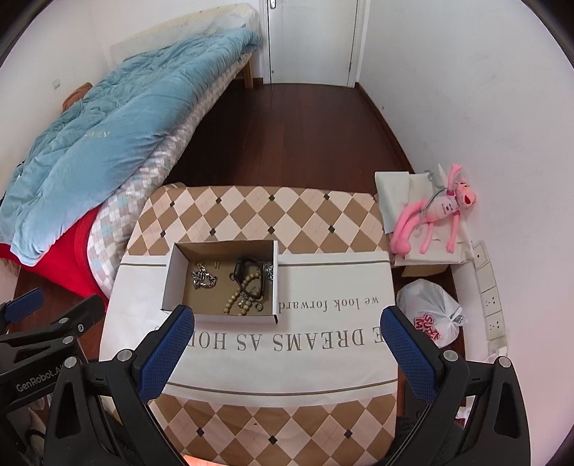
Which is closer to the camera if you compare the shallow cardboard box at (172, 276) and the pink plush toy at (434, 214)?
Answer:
The shallow cardboard box
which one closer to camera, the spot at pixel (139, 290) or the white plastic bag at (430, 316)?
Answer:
The spot at pixel (139, 290)
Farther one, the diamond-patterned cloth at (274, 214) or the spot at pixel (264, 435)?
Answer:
The diamond-patterned cloth at (274, 214)
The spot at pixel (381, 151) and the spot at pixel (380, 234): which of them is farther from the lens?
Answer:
The spot at pixel (381, 151)
